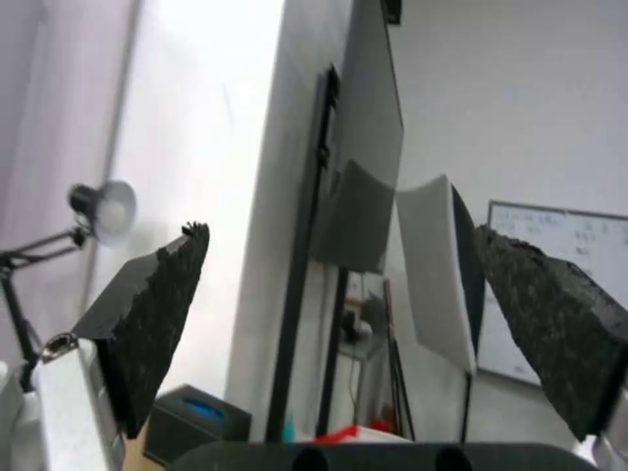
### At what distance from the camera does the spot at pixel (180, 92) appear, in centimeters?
Looks like 92.1 cm.

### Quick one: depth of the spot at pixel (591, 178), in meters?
2.432 m, roughly.

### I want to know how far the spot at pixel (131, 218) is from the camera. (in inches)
Somewhere near 32.9 in.

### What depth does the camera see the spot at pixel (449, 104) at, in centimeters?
I'd say 291.5 cm.

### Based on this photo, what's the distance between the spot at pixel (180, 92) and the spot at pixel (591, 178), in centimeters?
approx 291.6 cm

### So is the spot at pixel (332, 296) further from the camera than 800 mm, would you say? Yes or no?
yes

